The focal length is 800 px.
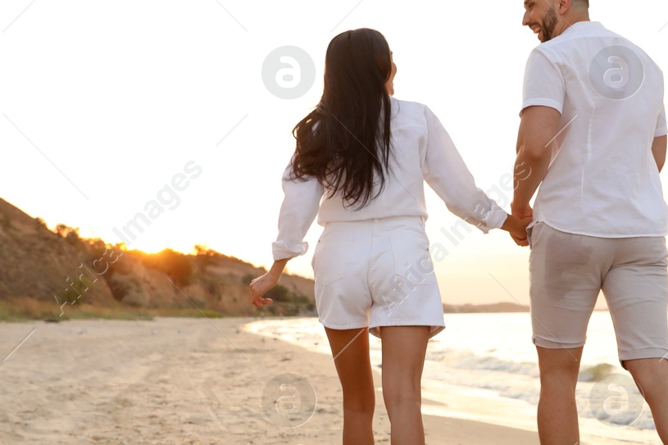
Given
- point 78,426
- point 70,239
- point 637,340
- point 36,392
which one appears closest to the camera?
point 637,340

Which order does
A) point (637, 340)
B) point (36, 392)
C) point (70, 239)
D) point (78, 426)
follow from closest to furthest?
1. point (637, 340)
2. point (78, 426)
3. point (36, 392)
4. point (70, 239)

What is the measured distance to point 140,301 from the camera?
56426mm

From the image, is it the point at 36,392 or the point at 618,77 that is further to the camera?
the point at 36,392

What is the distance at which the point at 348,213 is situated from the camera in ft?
9.15

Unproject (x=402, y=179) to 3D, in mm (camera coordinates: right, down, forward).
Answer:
(237, -147, 2749)

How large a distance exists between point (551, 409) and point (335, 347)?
2.86 feet

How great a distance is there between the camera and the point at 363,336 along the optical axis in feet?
9.31

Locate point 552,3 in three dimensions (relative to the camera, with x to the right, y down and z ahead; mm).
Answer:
(858, -864, 3079)

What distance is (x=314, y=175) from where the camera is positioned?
9.32ft

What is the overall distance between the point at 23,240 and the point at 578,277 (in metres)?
52.1

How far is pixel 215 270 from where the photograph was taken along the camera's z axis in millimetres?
70777

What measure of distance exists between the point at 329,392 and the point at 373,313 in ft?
22.7

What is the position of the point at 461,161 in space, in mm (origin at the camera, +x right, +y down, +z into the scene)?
(462, -224, 2874)

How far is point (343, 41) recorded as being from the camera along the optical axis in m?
2.89

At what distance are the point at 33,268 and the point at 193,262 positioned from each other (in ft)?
55.2

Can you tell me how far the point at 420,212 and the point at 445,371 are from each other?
1211cm

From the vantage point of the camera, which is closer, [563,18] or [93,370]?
[563,18]

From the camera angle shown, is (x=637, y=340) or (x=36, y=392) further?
(x=36, y=392)

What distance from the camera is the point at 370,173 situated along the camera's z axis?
2.73 metres

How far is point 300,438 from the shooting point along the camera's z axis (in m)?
5.80

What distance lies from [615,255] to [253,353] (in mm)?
14944

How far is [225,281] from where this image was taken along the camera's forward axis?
226 ft
